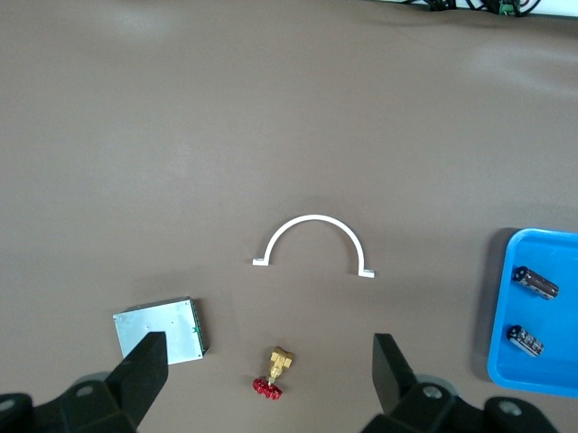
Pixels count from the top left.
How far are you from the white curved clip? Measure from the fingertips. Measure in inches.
The white curved clip is 15.9 inches away.
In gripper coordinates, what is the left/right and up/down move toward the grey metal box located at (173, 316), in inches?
It's 7.1 inches left and 5.0 inches down.
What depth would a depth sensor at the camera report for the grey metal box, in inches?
Around 22.1 inches.
